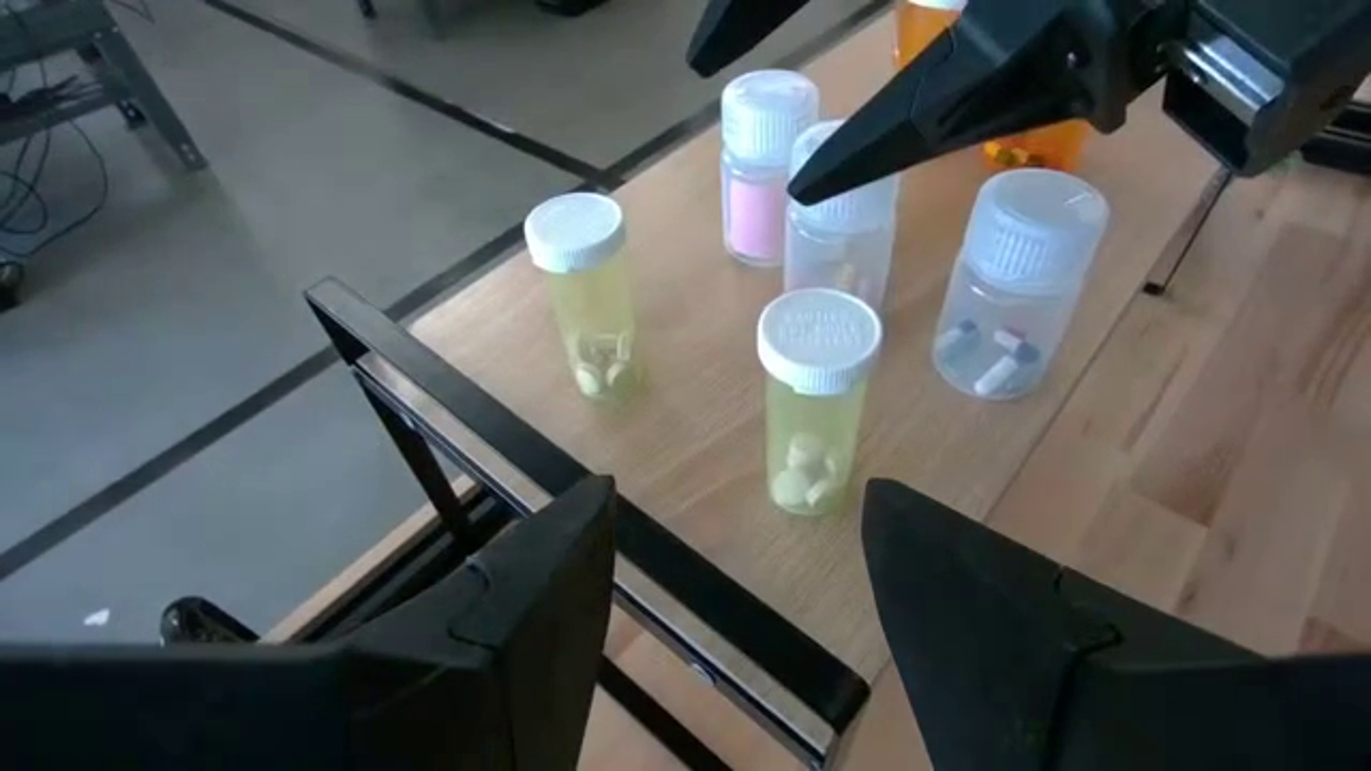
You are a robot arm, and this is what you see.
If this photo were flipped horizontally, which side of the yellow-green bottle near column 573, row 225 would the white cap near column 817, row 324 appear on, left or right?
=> left
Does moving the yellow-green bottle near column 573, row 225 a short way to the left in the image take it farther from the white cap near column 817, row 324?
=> yes
